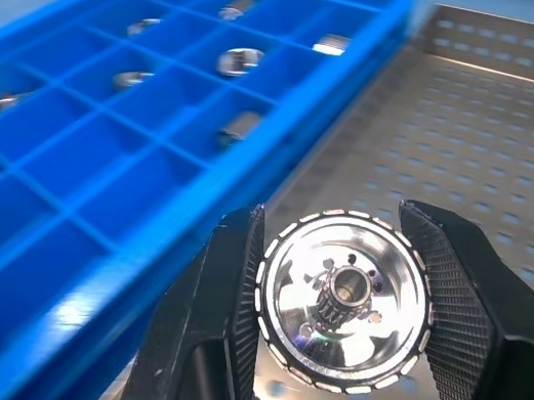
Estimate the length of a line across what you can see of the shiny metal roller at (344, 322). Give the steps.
Real size: about 3.7 cm
Opposite edges: (344, 211), (344, 393)
Apparent size = 393 - 211 = 182 px
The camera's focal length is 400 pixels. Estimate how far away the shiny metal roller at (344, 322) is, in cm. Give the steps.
Depth = focal length * real size / apparent size = 400 * 3.7 / 182 = 8.1 cm
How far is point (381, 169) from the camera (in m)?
0.253
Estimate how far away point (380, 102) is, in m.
0.290
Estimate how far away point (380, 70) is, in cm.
31.2
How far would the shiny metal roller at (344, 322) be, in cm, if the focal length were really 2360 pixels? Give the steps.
Depth = focal length * real size / apparent size = 2360 * 3.7 / 182 = 48.0 cm
